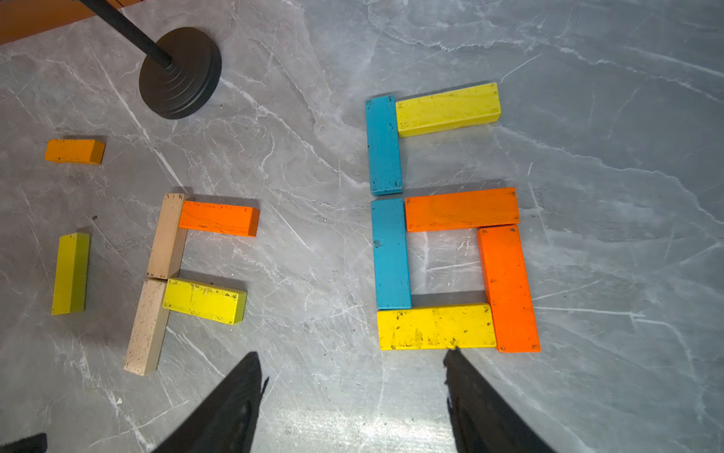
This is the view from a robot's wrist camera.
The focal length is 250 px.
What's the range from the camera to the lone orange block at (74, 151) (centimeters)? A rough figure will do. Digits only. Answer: 35
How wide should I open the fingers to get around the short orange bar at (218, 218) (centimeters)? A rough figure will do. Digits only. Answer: 3
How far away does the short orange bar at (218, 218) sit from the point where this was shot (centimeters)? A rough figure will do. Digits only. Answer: 27
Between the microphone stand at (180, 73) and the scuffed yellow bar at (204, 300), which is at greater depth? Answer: microphone stand
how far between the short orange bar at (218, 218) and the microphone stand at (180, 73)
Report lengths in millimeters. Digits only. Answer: 186
